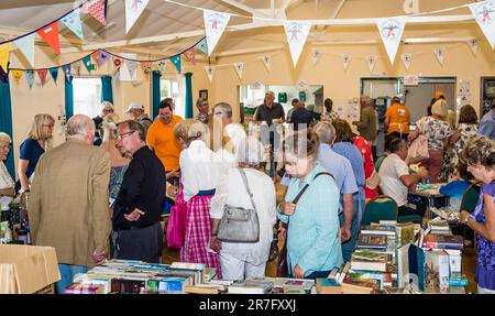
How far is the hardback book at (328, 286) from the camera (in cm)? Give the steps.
Edges: (315, 285), (341, 285)
Physical size ≈ 11.6 cm
Apparent size = 341 − 315 = 26 px
Focal length ≈ 590 px
Distance from the camera = focal length × physical size ÷ apparent size = 590 × 11.6 ÷ 26 = 263.2 cm
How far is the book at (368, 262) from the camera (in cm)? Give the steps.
Edges: (351, 260), (391, 263)
Physical size ≈ 20.4 cm
Apparent size = √((391 − 351)² + (263 − 260)²) = 40 px
Distance from the camera = focal length × physical size ÷ apparent size = 590 × 20.4 ÷ 40 = 300.9 cm
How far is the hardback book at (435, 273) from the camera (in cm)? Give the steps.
Edges: (436, 249), (436, 292)
Physical size ≈ 20.4 cm
Apparent size = 292 − 249 = 43 px
Distance from the camera = focal length × physical size ÷ apparent size = 590 × 20.4 ÷ 43 = 279.9 cm
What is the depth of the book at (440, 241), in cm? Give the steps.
Edges: (423, 240), (463, 243)
Physical size ≈ 21.3 cm
Apparent size = √((463 − 423)² + (243 − 240)²) = 40 px
Distance from the camera = focal length × physical size ÷ apparent size = 590 × 21.3 ÷ 40 = 314.2 cm
